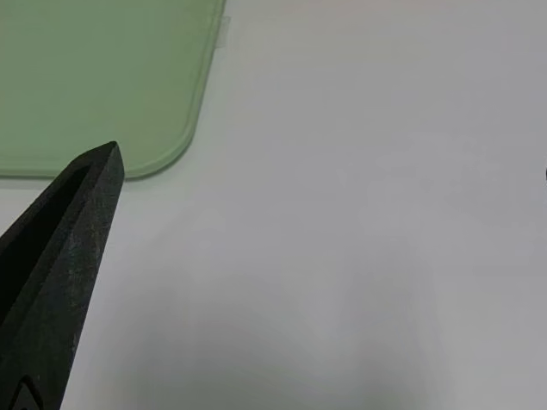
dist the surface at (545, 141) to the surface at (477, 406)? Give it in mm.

143

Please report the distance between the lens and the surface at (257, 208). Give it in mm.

285

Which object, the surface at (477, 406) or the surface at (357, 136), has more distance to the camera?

surface at (357, 136)

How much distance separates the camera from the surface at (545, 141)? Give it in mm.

286

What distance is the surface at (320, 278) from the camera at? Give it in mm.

261

